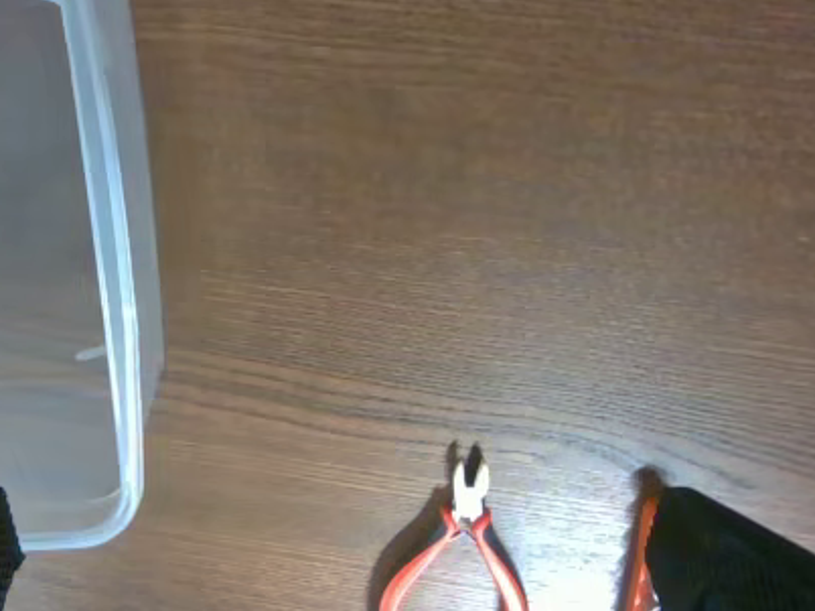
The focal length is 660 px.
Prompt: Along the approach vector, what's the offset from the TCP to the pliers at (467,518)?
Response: 6.8 in

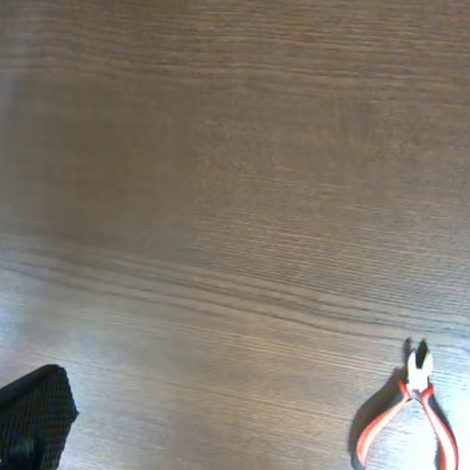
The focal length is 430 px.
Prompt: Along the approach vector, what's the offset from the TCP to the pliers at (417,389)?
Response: 6.6 in

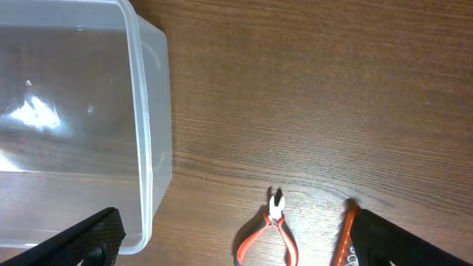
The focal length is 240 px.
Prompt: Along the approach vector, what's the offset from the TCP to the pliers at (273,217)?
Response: 5.4 in

